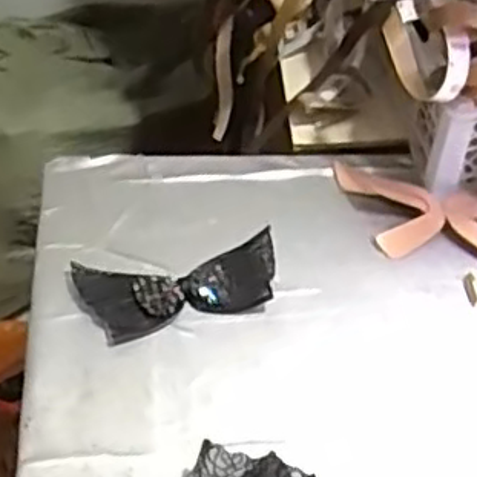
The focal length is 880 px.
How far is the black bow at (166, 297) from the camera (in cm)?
87.2
